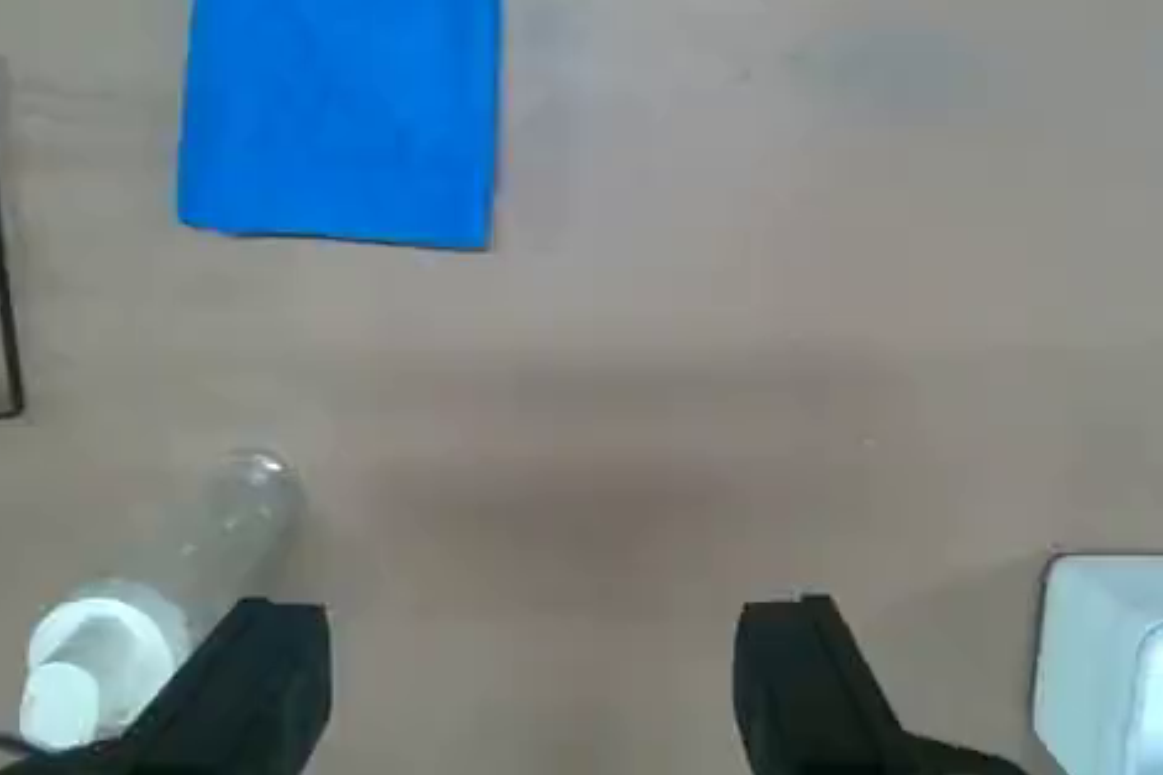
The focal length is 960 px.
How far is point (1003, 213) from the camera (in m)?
0.628
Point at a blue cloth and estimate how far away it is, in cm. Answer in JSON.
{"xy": [341, 48], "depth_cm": 55.9}
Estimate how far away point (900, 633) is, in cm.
66.6
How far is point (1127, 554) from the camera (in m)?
0.665
